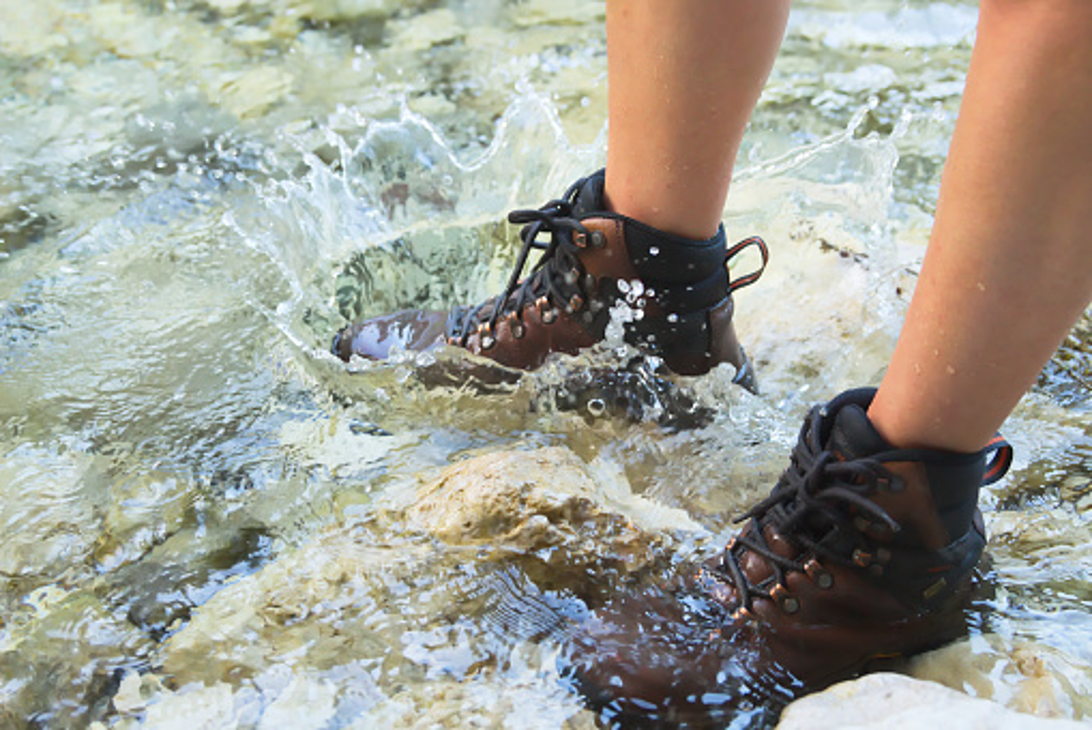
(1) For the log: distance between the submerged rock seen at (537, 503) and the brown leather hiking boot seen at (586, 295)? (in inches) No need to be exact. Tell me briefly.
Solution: That's roughly 6 inches.
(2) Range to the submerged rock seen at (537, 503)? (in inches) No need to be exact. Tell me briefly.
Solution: Close to 32 inches.
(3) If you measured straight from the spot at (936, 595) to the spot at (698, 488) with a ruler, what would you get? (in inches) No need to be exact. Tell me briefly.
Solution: I get 7 inches.
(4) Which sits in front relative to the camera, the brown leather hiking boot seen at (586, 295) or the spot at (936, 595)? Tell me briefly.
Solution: That's the spot at (936, 595).
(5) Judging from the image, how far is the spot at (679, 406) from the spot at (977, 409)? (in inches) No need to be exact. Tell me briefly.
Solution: That's roughly 11 inches.
